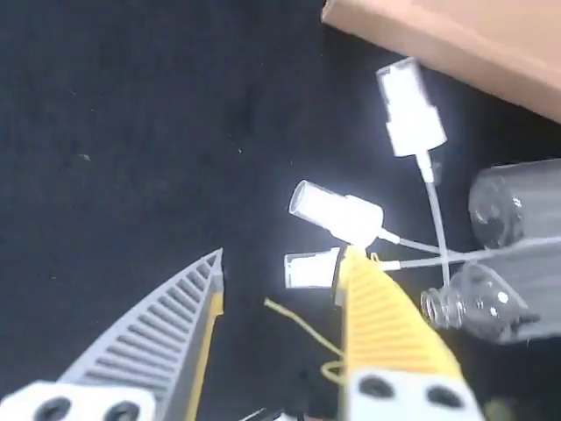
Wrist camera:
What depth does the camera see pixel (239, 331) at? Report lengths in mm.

253 mm

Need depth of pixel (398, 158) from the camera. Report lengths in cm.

23.2 cm

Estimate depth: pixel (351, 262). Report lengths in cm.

13.1 cm

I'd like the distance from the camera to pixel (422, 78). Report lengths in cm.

22.5 cm

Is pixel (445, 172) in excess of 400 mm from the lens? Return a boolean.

false

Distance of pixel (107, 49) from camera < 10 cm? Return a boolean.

false

